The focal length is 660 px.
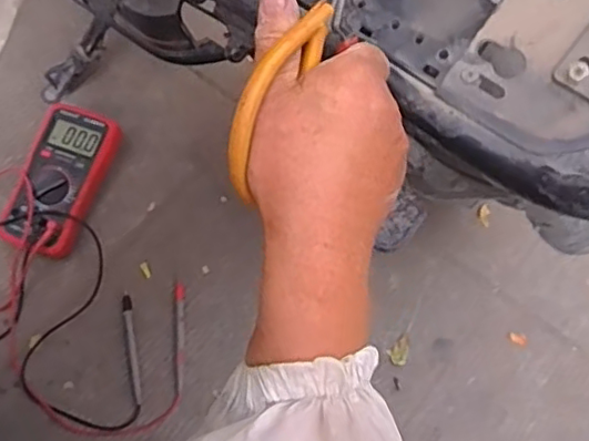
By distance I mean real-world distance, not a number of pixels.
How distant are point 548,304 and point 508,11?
0.536 metres

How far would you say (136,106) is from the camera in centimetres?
90.1

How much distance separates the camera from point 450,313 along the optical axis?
81.1 centimetres

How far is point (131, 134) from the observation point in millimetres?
883

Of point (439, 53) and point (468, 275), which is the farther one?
point (468, 275)

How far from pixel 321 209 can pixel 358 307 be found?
52 millimetres

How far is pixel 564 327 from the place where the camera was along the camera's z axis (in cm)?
81.2

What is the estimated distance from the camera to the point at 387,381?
31.32 inches

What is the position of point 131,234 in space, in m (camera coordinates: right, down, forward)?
(-0.208, 0.018, 0.838)

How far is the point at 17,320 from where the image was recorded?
0.804 meters

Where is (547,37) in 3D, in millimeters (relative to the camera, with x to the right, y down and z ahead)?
(142, -103, 369)

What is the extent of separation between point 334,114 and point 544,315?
0.605 meters

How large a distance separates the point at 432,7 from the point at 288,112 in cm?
19.3

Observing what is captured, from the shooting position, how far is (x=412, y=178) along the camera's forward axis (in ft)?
2.329

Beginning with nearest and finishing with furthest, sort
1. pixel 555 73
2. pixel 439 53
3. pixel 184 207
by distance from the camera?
pixel 555 73
pixel 439 53
pixel 184 207

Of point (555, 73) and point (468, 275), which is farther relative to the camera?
point (468, 275)

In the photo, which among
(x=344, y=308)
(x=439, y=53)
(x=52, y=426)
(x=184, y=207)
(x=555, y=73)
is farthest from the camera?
(x=184, y=207)

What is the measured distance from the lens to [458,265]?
84.1 centimetres

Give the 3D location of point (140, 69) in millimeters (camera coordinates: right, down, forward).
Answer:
(-215, -212, 917)

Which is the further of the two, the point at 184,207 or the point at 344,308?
the point at 184,207

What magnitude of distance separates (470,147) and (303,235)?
130 mm

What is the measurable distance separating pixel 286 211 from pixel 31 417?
1.975 ft

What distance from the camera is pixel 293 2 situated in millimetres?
324
